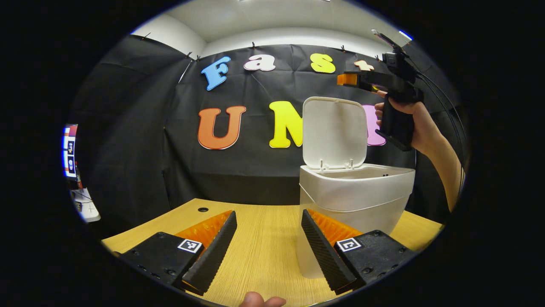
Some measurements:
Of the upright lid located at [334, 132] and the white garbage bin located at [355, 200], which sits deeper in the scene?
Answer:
the upright lid
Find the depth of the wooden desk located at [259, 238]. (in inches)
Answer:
about 13.3 in
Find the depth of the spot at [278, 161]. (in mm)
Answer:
about 676 mm
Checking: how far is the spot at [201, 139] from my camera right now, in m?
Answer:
about 0.693 m
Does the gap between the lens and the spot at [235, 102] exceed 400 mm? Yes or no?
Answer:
yes
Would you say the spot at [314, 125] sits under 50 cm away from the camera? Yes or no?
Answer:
yes
